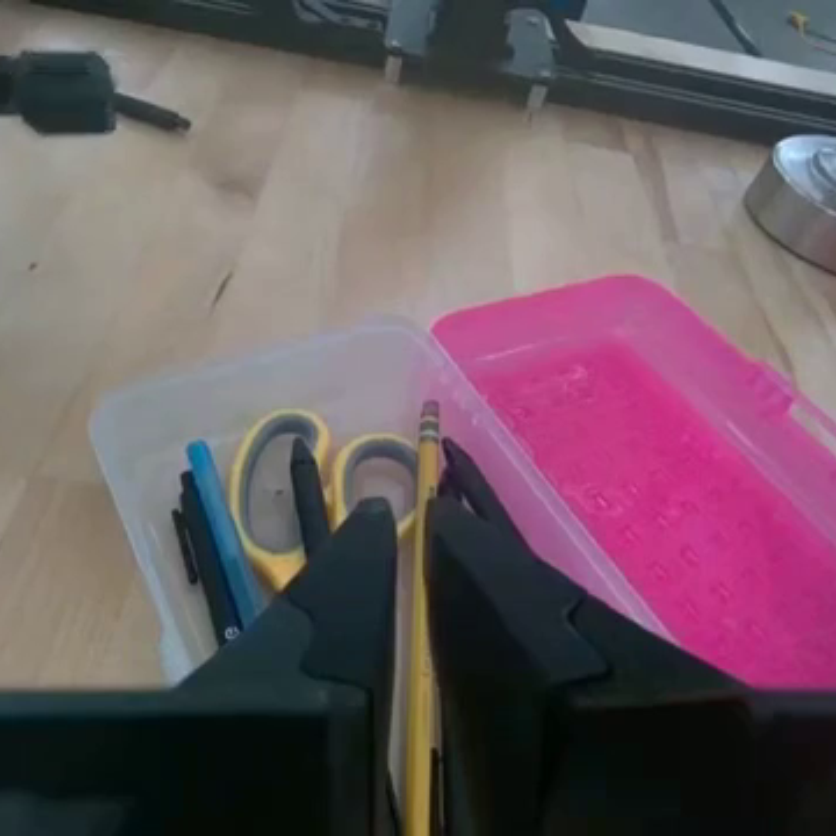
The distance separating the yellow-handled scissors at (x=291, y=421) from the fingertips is 18 centimetres.
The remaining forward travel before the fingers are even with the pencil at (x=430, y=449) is 16 centimetres.
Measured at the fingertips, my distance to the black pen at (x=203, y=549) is 15 centimetres.
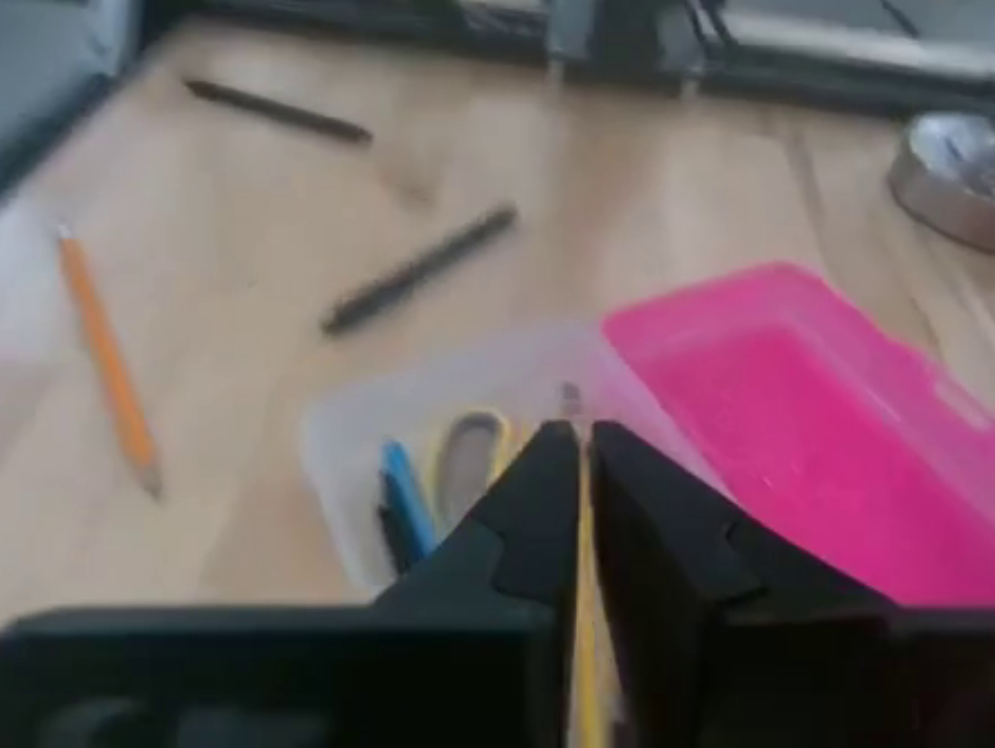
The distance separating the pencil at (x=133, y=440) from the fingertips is 25 centimetres.
